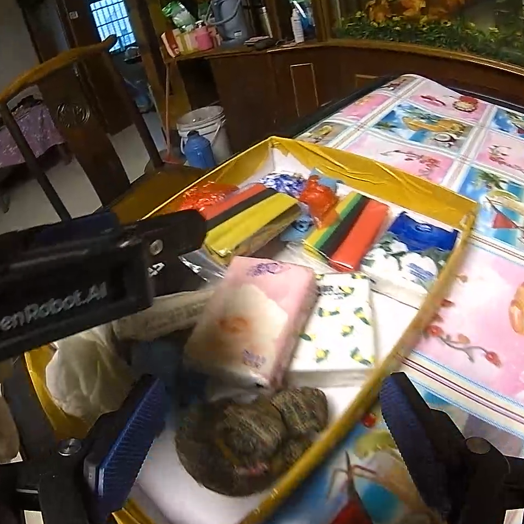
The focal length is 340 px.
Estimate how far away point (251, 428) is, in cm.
14.1
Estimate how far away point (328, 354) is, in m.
0.180
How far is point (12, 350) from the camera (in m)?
0.061
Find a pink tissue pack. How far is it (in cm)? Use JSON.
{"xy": [244, 336], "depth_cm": 17.1}
